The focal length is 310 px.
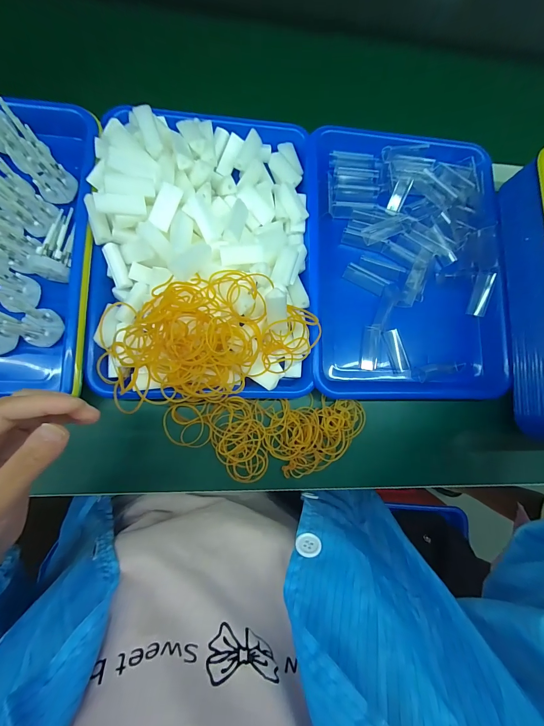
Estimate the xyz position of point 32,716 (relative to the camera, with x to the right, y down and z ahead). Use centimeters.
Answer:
(-11.6, 17.1, 15.0)

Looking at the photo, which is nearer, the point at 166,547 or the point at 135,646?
the point at 135,646

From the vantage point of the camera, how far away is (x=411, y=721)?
153 mm

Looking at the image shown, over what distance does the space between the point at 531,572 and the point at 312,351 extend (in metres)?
0.251

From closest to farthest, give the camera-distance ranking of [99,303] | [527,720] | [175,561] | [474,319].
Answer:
[527,720]
[175,561]
[99,303]
[474,319]

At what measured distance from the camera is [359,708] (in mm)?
150

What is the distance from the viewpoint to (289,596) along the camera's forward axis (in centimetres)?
21.2

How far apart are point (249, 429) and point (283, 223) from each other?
0.245 meters

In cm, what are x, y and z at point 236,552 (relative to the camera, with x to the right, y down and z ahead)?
(-2.9, 15.5, 25.4)

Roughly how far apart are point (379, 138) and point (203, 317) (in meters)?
0.326

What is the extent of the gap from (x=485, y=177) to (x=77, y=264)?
0.499 metres

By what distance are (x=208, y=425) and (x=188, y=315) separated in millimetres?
130

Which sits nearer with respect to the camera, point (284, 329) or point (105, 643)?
point (105, 643)

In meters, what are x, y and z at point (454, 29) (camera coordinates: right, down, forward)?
(0.665, -1.214, 1.132)

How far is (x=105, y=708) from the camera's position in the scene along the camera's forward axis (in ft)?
0.538

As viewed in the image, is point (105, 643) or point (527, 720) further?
point (105, 643)

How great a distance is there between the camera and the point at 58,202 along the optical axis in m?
0.338

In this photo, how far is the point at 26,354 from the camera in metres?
0.338

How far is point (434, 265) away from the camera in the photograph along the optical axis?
40.6 centimetres

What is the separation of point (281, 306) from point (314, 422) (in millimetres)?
136

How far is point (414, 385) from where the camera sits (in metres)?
0.375

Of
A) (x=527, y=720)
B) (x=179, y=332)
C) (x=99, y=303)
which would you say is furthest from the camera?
(x=99, y=303)

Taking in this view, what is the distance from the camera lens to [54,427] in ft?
0.643
